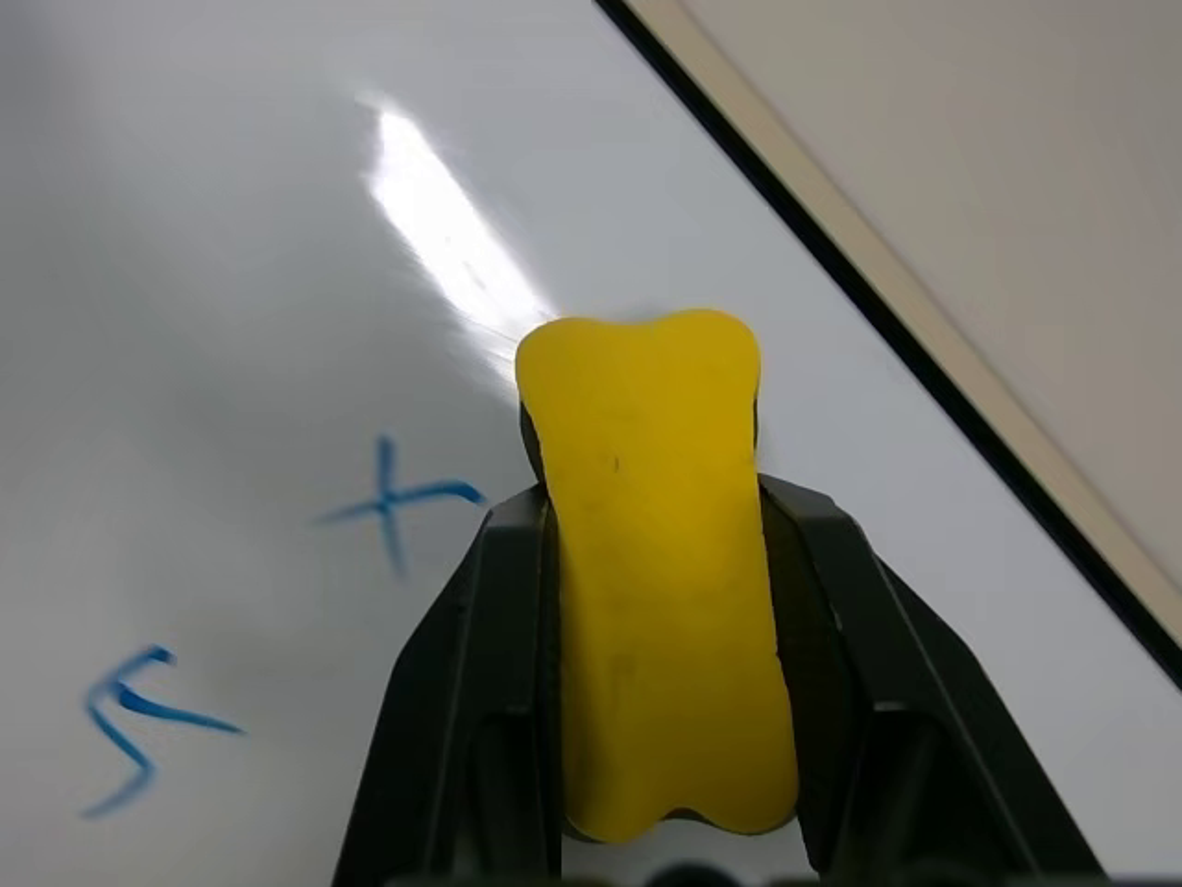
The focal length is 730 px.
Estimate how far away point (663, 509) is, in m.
0.088
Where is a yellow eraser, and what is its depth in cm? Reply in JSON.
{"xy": [641, 407], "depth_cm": 9.4}
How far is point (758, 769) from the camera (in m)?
0.076
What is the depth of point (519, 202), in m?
0.125
